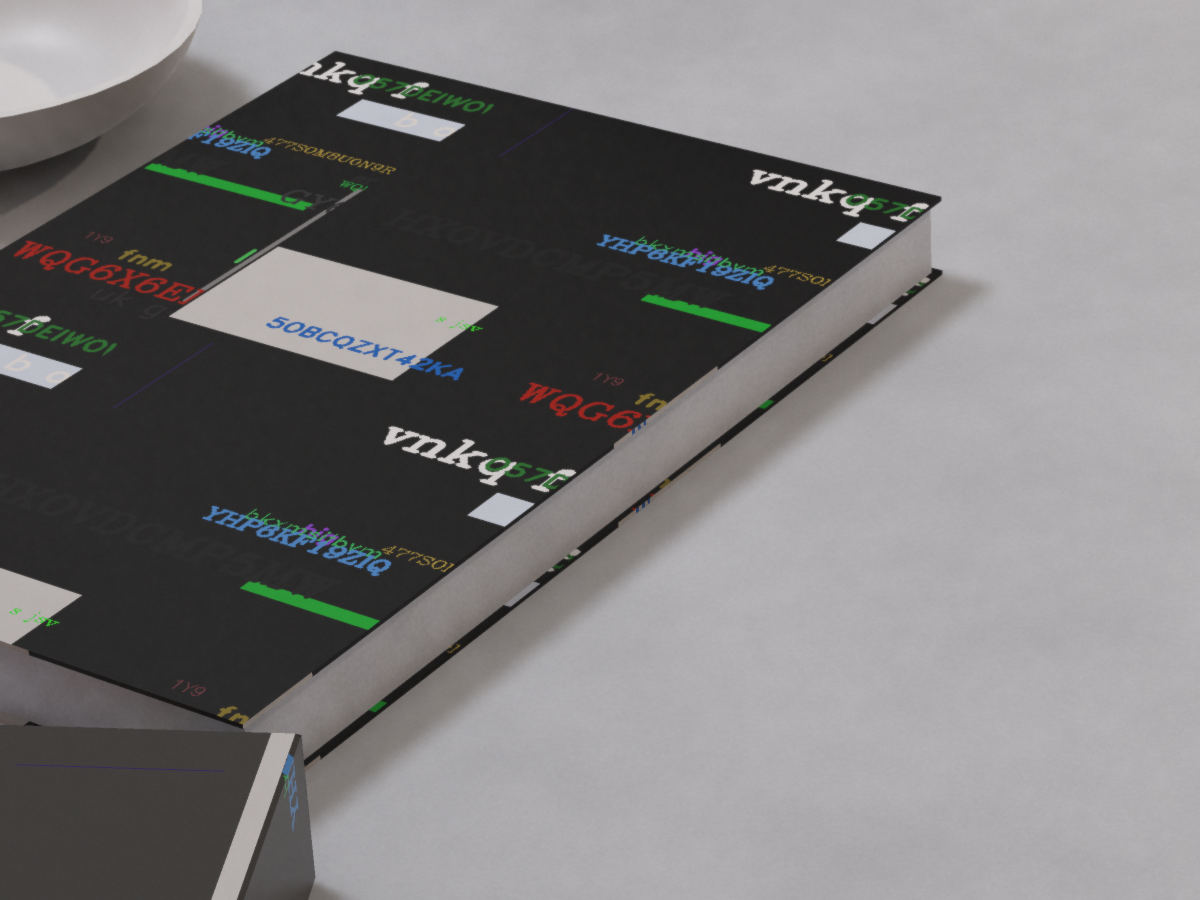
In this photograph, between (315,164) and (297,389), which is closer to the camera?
(297,389)

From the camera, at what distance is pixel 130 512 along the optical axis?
816mm

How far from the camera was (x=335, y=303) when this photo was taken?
34.91 inches

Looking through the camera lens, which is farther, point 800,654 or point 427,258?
point 427,258

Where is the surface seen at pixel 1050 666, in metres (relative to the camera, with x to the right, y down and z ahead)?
(0.081, 0.039, 0.787)

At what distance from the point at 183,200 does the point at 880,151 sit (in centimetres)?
15.9

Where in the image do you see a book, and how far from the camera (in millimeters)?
(384, 384), 855 millimeters

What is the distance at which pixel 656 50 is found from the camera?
1034mm

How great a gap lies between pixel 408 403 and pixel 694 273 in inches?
2.98

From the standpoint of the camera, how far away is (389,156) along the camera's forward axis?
37.27 inches

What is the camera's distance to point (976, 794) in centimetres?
75.2

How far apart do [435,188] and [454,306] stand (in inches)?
2.20

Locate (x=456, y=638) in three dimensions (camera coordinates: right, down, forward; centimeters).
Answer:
(-2.6, 3.5, 80.2)

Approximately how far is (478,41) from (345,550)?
271mm

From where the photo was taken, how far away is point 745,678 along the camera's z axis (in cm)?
78.8

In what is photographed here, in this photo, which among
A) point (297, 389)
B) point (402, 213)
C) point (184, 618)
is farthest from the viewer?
point (402, 213)

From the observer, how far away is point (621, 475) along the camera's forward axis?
2.747 ft

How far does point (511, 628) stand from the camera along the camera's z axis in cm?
80.8
